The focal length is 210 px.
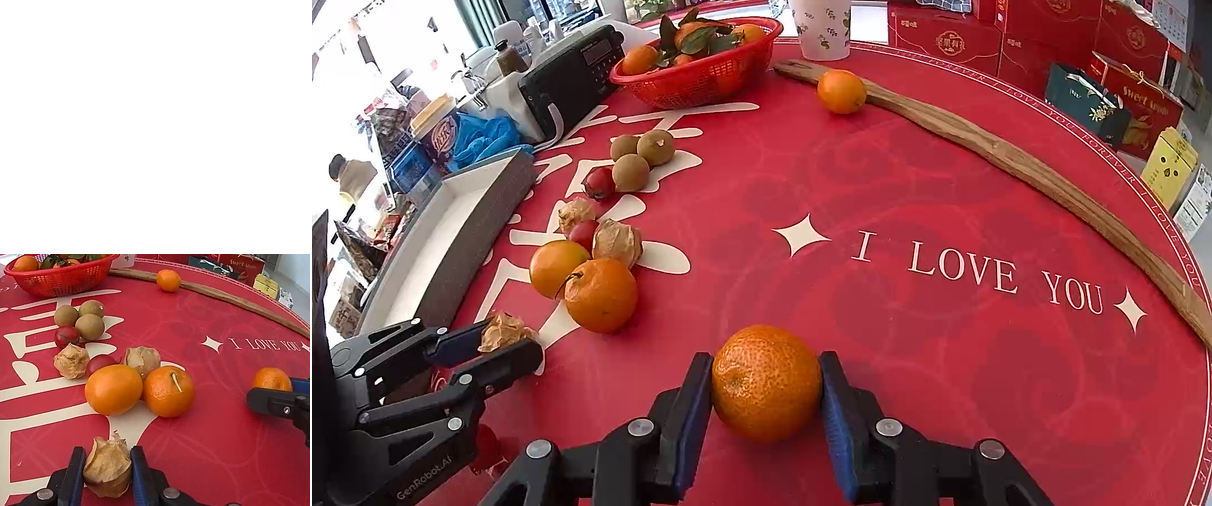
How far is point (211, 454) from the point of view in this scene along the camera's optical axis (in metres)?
0.135

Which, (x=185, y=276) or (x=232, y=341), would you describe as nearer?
(x=232, y=341)

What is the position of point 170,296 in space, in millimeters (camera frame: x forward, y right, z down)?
(285, 26, -117)

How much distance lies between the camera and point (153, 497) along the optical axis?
0.075 meters

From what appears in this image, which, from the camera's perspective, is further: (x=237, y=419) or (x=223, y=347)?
(x=223, y=347)

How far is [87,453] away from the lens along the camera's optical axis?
0.121 metres

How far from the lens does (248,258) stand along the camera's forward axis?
1277 millimetres

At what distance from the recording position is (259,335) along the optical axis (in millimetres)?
257

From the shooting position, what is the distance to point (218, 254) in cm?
118.9

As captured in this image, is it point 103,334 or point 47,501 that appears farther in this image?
point 103,334

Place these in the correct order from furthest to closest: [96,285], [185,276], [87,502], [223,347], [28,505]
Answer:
[185,276] > [96,285] > [223,347] > [87,502] > [28,505]

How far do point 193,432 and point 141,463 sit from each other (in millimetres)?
56

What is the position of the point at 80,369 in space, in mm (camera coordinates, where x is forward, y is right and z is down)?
(151, -55, -8)

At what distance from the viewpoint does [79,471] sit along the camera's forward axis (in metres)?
0.087

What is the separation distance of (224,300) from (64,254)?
0.778 feet

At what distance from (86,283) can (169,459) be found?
0.767ft

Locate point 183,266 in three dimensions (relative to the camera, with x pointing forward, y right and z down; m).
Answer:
(0.410, 0.070, -0.240)

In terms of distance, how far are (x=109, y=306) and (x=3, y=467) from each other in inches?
8.20

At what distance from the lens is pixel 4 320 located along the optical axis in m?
0.208

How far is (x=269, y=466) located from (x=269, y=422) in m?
0.041

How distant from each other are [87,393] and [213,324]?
0.604ft

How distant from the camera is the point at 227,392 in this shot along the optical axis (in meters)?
0.177

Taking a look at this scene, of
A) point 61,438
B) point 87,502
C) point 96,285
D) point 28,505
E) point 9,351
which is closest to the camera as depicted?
point 28,505
